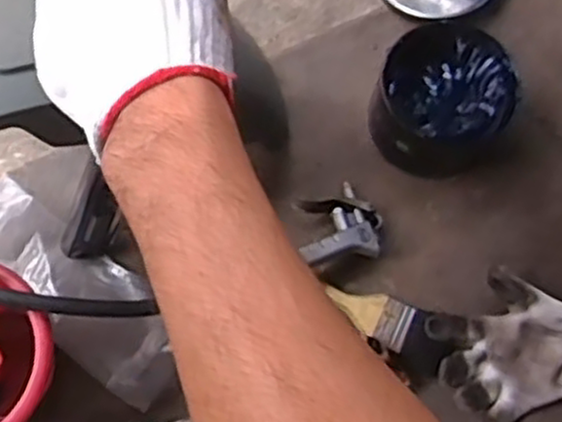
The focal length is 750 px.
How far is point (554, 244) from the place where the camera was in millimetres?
749

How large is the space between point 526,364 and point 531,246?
0.378 feet

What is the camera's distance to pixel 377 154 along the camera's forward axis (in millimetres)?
753

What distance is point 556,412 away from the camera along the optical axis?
702mm

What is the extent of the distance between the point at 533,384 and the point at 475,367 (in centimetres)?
5.4

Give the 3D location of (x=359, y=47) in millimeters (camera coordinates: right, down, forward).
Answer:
(83, -173, 793)

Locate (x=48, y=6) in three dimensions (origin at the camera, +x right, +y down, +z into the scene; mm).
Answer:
(-107, -94, 338)

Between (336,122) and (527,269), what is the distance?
0.772 feet

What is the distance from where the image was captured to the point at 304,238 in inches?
28.49

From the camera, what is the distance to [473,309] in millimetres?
720

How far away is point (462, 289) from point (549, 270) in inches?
3.63

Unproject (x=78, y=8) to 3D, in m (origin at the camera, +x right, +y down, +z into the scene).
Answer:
(-0.089, -0.089, 0.323)

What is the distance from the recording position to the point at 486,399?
0.690 m

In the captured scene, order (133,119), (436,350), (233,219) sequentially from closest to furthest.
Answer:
(233,219) < (133,119) < (436,350)

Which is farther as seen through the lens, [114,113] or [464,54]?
[464,54]

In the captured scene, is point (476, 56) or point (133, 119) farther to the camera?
point (476, 56)

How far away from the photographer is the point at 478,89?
27.91 inches

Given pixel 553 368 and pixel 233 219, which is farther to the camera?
pixel 553 368

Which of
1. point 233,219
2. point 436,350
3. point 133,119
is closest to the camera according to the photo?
point 233,219

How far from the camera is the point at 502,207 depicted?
2.466 feet

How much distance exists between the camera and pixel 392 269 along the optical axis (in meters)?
0.722

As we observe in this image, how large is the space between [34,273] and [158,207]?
1.502 feet

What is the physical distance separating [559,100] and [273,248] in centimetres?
65.6
